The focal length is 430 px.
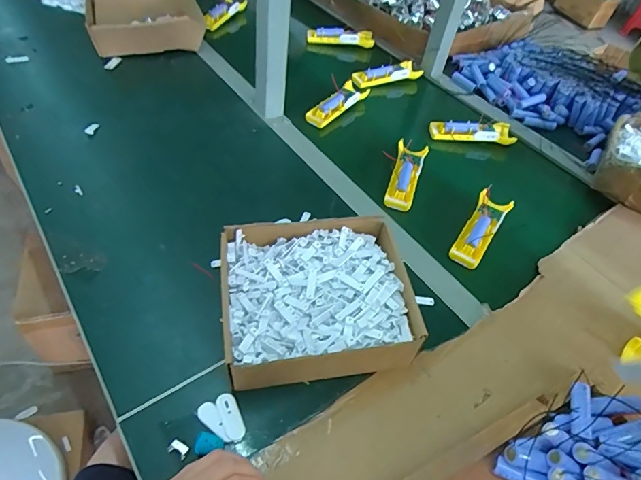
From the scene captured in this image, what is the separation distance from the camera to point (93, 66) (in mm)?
826

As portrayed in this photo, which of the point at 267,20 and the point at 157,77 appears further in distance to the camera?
the point at 157,77

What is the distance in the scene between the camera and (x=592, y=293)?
589 mm

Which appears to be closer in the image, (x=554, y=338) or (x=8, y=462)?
(x=554, y=338)

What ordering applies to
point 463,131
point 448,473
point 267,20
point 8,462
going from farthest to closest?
point 8,462
point 463,131
point 267,20
point 448,473

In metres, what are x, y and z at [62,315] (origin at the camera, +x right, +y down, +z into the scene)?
(-0.590, 0.174, 0.982)

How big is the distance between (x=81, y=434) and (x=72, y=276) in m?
0.681

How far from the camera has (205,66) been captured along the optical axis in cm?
87.0

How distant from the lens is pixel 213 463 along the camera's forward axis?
0.365 metres

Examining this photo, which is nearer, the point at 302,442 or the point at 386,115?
the point at 302,442

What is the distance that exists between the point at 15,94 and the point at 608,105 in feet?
3.777

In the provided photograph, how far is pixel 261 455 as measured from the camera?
419 millimetres

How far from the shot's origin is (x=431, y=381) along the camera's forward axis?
1.596 ft

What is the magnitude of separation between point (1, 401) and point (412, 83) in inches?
50.99

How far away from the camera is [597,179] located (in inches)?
28.62

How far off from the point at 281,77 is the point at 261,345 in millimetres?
493

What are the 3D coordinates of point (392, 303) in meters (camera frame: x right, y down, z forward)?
(0.081, 0.071, 0.482)

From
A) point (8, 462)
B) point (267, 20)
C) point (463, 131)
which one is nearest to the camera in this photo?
point (267, 20)

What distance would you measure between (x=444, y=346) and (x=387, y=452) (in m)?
0.148

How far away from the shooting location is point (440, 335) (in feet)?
1.731

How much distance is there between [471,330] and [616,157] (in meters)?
0.429

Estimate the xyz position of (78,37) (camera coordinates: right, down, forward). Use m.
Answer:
(-0.466, -0.391, 0.826)

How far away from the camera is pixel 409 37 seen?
104.6 cm
